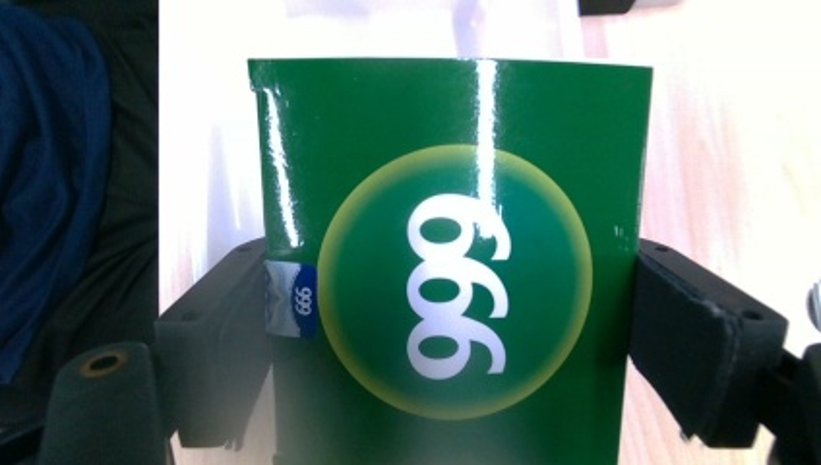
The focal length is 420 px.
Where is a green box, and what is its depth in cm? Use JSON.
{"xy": [452, 167], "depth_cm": 7.9}
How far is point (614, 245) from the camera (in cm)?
8.4
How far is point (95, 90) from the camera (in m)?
0.380
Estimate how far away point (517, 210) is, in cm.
8.0
